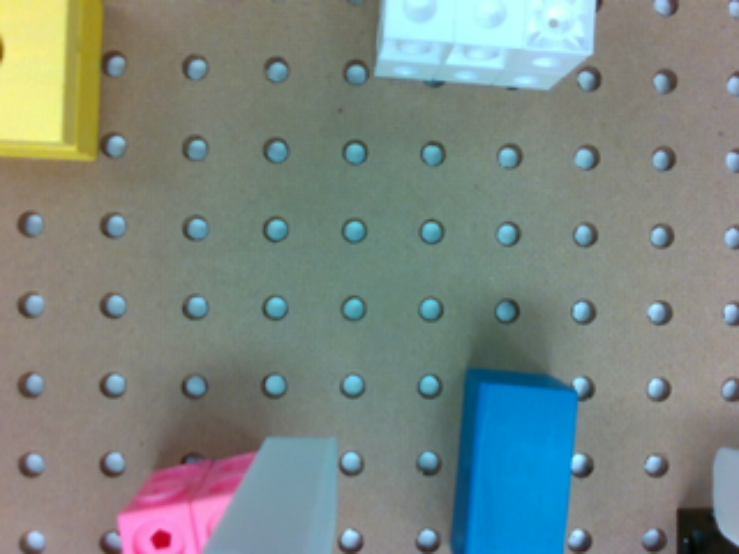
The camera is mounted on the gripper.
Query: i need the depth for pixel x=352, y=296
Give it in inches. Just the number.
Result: 8.8
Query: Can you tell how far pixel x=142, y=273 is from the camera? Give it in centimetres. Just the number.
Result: 22.1
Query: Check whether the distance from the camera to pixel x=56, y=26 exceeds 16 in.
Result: no
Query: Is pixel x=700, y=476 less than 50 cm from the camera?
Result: yes
